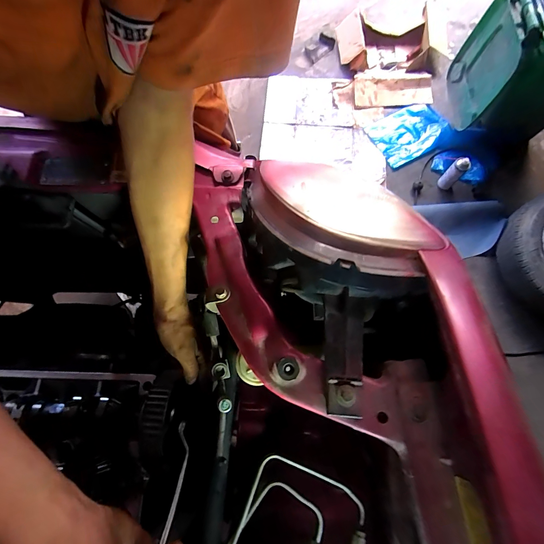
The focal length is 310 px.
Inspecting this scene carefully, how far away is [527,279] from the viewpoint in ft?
3.81

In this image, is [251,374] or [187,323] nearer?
[251,374]

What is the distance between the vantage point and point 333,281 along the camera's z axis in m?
0.29

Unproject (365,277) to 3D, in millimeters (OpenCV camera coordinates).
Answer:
(87, 5, 284)

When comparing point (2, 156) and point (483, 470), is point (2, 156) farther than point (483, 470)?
Yes

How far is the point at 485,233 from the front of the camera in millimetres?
1295

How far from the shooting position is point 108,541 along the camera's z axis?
0.803 feet

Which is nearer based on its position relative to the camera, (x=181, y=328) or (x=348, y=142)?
(x=181, y=328)

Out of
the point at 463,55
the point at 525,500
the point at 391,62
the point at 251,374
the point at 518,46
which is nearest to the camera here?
the point at 525,500

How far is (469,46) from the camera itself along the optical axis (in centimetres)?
128.0

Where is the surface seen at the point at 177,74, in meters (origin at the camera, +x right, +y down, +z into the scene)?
(-0.083, -0.174, 0.270)

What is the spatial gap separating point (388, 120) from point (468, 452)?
5.169 ft

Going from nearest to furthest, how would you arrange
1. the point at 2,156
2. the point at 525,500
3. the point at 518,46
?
the point at 525,500 → the point at 2,156 → the point at 518,46

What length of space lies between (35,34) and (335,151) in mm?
1375

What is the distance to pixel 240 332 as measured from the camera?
0.32 metres

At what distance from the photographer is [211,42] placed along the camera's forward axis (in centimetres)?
25.0

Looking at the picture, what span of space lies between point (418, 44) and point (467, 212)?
0.91 metres

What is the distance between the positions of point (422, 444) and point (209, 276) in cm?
26.5

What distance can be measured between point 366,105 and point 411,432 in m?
1.59

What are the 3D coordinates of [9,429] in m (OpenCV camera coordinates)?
(-0.209, 0.125, 0.243)

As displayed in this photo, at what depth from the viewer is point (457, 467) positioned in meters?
0.25

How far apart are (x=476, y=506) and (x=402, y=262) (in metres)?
0.20

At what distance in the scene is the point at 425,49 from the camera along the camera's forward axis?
1502 millimetres
